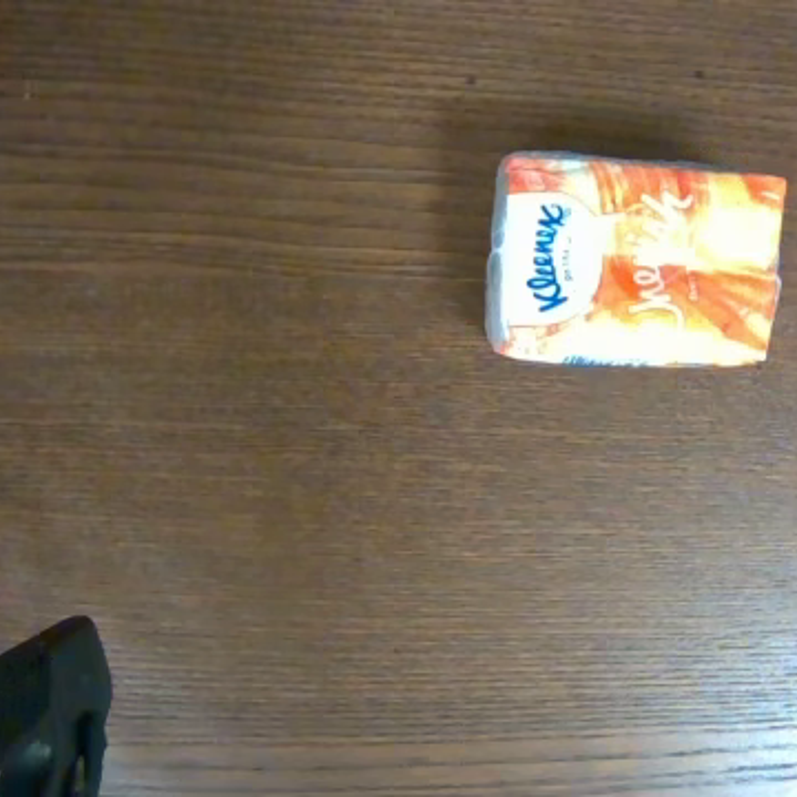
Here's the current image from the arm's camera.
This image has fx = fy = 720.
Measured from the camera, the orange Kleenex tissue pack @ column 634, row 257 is 18.8 centimeters away.
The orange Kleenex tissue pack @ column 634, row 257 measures 5.2 centimeters across.
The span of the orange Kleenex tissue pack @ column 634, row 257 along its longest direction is 7.7 centimeters.
